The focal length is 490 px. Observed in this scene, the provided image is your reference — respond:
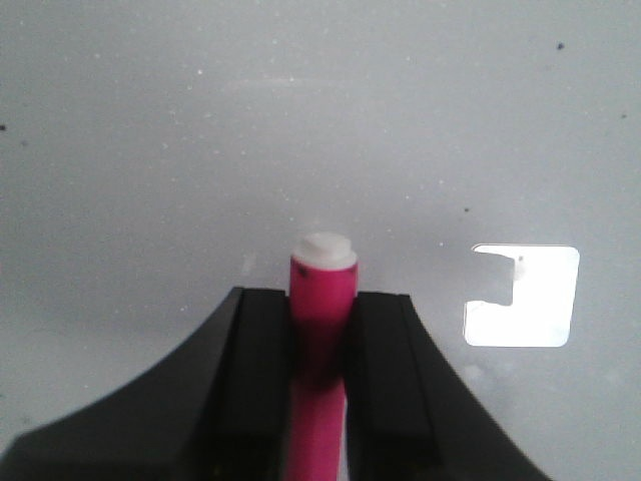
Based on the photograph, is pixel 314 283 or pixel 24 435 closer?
pixel 24 435

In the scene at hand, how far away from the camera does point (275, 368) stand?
8.7 cm

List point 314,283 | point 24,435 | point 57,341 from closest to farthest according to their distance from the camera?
point 24,435 → point 314,283 → point 57,341

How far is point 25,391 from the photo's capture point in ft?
0.427

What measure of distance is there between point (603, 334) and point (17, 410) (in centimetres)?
15.4

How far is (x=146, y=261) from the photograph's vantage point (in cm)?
12.3

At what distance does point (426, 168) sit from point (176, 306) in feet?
0.233

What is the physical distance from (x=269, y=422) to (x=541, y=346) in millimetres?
84

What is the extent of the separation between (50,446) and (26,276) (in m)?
0.076

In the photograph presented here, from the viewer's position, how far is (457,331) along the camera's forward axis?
0.127m

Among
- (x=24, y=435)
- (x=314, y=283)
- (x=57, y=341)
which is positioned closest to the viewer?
(x=24, y=435)

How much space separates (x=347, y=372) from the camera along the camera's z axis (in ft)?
0.347

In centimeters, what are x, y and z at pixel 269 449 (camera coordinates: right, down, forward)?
(-0.7, 3.4, 7.2)

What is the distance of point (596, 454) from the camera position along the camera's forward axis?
13.4cm

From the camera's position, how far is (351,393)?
3.91 inches

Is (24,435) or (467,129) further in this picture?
(467,129)

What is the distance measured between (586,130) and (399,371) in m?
0.074

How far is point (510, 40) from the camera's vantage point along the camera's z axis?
11.2 cm

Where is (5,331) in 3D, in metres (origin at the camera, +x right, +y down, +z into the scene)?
(-0.081, 0.029, 0.127)

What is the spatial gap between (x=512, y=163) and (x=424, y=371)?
58 millimetres

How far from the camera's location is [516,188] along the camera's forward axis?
4.69 inches

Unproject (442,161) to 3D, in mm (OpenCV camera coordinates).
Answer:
(29, -14, 118)

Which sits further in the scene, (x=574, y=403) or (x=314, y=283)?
(x=574, y=403)
